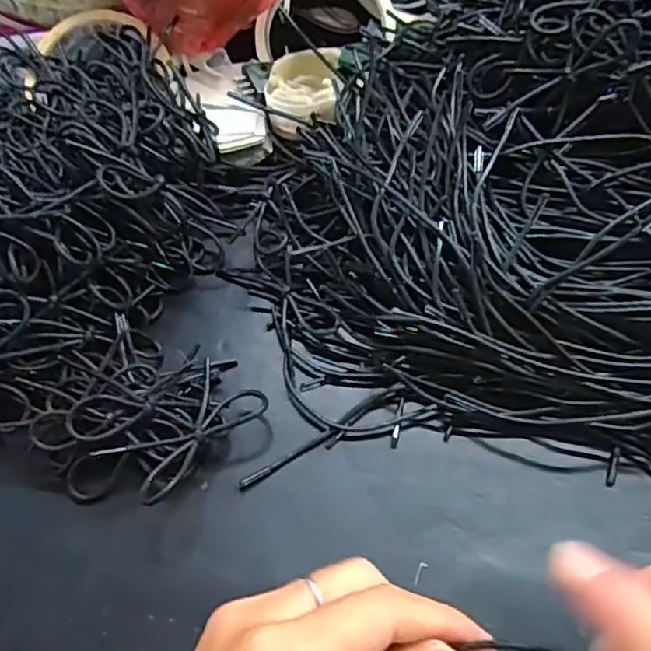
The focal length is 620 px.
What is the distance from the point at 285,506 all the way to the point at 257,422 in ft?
0.142

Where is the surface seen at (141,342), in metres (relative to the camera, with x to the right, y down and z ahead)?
(-0.096, 0.009, 0.328)

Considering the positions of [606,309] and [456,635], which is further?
[606,309]

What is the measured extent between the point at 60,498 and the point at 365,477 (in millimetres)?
146

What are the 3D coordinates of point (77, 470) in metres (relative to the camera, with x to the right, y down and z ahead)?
(-0.118, 0.069, 0.296)

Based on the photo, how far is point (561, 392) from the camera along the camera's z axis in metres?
0.292

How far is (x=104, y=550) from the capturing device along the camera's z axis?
279mm

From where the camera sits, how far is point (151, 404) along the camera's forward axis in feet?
0.939

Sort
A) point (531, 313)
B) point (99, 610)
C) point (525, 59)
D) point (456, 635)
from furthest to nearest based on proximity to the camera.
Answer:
point (525, 59)
point (531, 313)
point (99, 610)
point (456, 635)

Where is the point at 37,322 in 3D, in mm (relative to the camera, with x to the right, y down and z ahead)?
(-138, -1, 300)

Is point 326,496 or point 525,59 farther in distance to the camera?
point 525,59

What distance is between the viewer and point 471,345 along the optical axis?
0.964ft

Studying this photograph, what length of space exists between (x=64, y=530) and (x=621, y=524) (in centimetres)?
25.7

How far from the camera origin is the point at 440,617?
18.4cm

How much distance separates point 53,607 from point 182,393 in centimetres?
11.0

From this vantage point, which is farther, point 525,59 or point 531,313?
point 525,59

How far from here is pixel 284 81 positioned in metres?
0.391

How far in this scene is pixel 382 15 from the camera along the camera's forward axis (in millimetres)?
409

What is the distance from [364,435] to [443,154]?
0.153m

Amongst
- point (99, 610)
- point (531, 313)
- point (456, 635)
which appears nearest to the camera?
point (456, 635)

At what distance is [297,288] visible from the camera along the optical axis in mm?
344

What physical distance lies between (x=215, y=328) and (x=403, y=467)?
4.89 inches

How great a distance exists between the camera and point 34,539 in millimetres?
291
